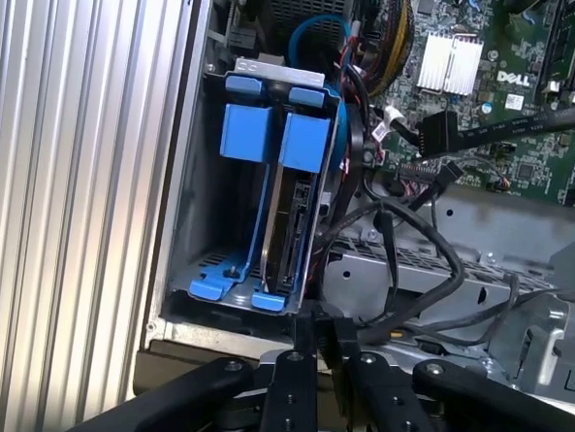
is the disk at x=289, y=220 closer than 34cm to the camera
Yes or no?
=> yes
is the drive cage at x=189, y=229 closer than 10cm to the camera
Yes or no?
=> no
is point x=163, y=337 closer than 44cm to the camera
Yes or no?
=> yes
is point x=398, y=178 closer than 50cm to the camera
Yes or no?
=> yes
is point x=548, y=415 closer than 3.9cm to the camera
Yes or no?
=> no
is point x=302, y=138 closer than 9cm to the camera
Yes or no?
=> no
